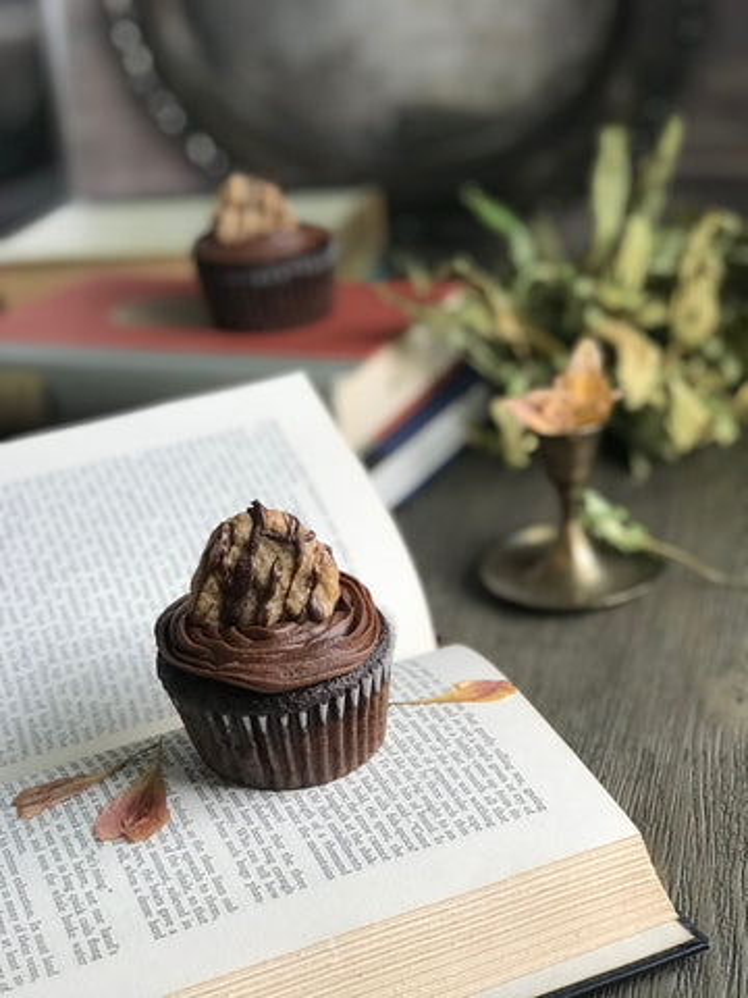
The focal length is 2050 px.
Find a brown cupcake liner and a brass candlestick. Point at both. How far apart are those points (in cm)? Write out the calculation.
Brown cupcake liner: pixel (285, 724), depth ≈ 60.1 cm
Brass candlestick: pixel (566, 545), depth ≈ 80.7 cm
Gap in the image plane ≈ 11.2 cm
Depth gap = 80.7 - 60.1 = 20.6 cm
Straight-line distance = √(gap in the image plane² + depth gap²) = √(11.2² + 20.6²) = 23.4 cm
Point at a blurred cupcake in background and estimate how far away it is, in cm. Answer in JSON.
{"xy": [262, 260], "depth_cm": 94.1}
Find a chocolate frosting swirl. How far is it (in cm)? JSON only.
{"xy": [275, 645], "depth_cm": 59.6}
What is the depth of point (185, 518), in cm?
73.2
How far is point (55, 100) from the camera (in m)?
1.295
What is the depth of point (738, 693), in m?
0.715
